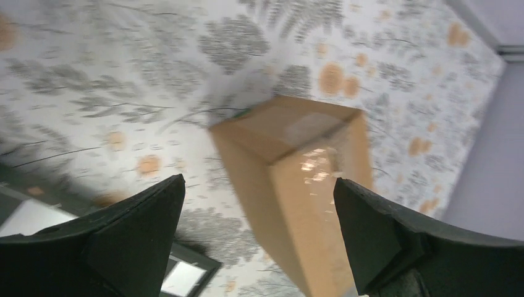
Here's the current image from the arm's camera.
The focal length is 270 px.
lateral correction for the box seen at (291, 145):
Right
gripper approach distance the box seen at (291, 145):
4 cm
